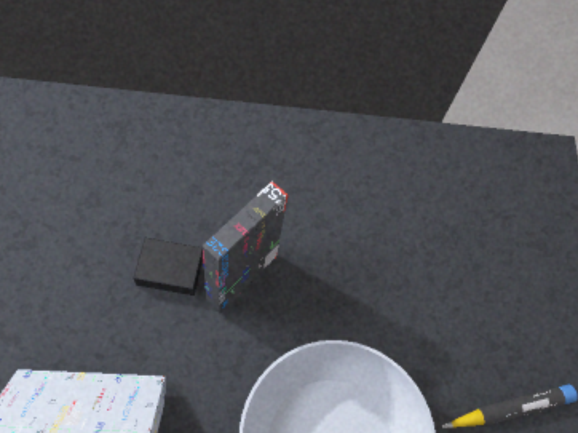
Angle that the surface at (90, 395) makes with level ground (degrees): 48 degrees
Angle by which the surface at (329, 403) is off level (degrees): 0 degrees
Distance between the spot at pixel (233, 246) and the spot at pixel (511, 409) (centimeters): 27.1 centimeters
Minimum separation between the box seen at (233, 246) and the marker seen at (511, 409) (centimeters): 19.7 centimeters
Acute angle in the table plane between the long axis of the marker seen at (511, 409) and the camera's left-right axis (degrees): 14 degrees
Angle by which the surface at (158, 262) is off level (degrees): 0 degrees
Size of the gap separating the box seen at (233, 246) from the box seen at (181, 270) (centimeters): 1.2 centimeters
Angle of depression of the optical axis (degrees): 64 degrees
